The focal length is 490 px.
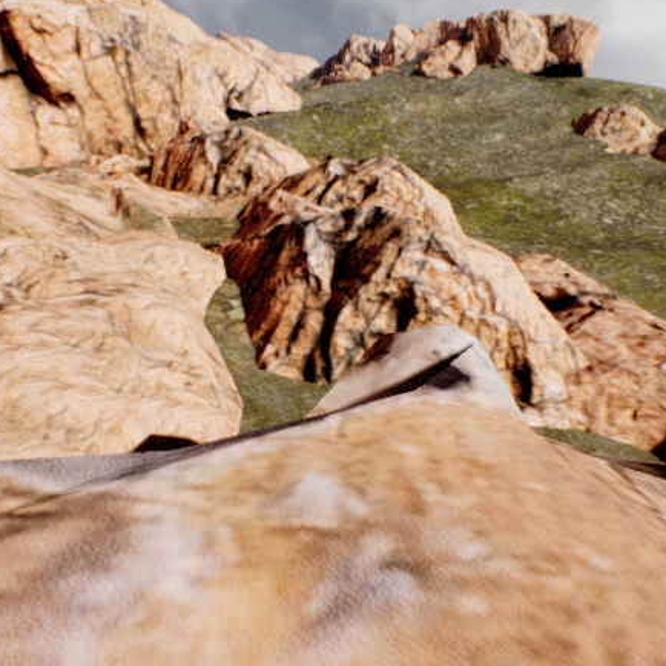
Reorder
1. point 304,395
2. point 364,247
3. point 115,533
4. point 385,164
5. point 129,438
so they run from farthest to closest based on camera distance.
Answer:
point 385,164 → point 364,247 → point 304,395 → point 129,438 → point 115,533

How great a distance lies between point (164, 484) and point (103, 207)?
1345 inches

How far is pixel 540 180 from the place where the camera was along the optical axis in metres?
61.2

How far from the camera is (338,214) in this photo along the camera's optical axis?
74.4 ft

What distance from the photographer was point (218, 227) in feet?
120

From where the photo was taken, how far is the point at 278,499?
3494 millimetres

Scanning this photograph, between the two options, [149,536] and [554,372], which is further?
[554,372]

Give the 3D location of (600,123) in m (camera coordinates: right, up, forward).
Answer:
(41.72, 32.35, 80.36)

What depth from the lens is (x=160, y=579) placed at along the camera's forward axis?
8.83 feet

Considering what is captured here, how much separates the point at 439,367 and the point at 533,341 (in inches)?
510

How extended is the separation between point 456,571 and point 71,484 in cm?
282

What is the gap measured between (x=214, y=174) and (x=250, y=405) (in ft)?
112

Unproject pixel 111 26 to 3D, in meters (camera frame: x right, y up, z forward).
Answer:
(-24.38, 33.26, 56.26)

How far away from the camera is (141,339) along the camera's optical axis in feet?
48.8

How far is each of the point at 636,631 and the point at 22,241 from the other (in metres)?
20.2

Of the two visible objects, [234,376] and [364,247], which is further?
[364,247]

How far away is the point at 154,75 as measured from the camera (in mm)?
59121

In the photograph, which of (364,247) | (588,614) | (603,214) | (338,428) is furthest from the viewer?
(603,214)

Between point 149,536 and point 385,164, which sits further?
point 385,164

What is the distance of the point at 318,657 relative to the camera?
7.58ft

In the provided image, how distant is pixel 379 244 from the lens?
798 inches

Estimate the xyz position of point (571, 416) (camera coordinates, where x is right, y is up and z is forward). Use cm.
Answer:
(848, -303, 1746)

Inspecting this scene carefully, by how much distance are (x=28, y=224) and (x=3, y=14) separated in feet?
136
